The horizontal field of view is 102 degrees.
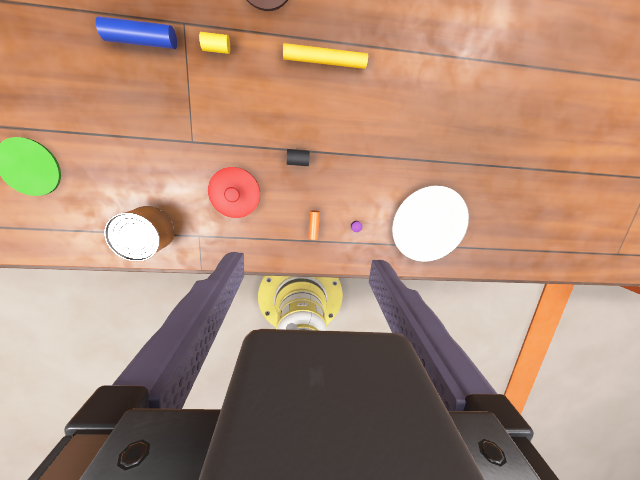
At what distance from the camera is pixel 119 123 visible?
355 millimetres

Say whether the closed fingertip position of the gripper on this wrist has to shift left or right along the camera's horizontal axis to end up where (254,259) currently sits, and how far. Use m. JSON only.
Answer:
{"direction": "left", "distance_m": 0.101}

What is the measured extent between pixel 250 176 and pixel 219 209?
69 millimetres

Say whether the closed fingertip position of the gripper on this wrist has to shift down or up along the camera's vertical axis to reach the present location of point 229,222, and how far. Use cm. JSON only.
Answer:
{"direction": "up", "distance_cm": 4.5}

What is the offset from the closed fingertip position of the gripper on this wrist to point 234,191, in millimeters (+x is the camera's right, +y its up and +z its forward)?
(-115, 88, 206)

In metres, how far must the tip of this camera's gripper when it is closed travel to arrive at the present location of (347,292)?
1.225

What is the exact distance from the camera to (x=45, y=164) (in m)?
0.359

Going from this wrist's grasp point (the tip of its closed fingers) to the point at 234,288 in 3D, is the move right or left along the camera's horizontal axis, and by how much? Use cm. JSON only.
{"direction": "left", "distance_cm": 3.9}

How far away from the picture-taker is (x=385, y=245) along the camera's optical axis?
0.444m

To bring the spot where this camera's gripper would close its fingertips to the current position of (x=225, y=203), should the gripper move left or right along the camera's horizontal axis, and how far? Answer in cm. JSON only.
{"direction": "left", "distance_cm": 13.4}

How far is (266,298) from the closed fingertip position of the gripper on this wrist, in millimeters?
1168

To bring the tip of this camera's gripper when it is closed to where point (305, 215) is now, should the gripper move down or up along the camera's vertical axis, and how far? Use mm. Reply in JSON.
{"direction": "up", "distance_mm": 57}

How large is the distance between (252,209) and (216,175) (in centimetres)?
7.0

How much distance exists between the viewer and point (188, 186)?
387 mm

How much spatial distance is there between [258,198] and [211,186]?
69 mm

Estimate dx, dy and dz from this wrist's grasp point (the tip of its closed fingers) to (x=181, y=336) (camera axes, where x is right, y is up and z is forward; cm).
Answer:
(-3.9, -1.5, -7.9)

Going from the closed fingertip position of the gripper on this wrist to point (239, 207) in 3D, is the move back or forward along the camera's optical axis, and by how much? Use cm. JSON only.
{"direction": "forward", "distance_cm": 22.6}

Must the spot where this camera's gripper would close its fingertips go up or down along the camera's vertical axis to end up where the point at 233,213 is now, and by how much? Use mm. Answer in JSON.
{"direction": "up", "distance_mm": 58}

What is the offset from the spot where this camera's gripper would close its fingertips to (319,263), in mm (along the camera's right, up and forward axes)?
(7, -22, 276)

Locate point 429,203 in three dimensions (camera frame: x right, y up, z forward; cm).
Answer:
(17.8, 5.9, 42.2)
